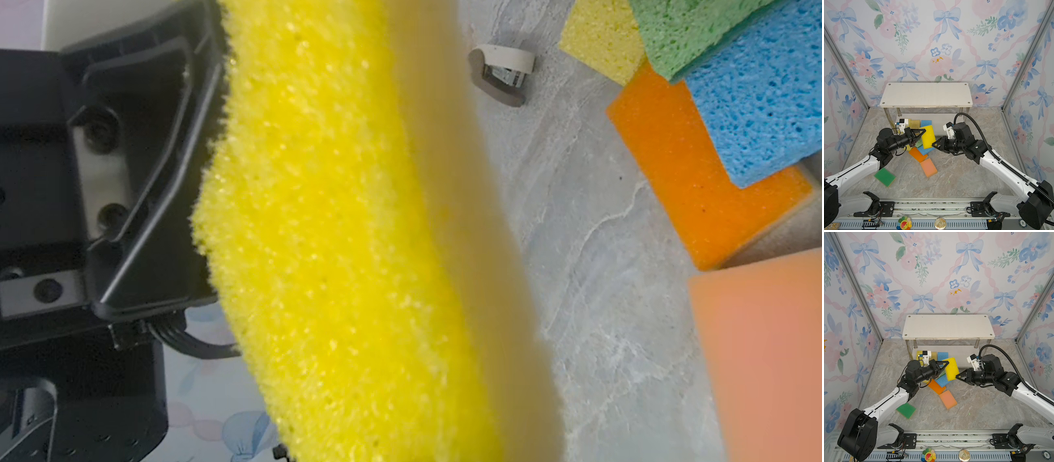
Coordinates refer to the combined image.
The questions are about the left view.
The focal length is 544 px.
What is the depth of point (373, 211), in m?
0.085
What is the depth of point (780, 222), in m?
0.283
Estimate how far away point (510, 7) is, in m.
0.472
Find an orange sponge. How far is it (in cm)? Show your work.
Pixel: (694, 181)
Opposite edges: (640, 65), (765, 234)
Size in pixels = √((765 - 640)² + (234 - 65)²) = 210 px
Real size ≈ 11.7 cm
Depth = focal length · real size / size in pixels = 544 · 11.7 / 210 = 30.3 cm
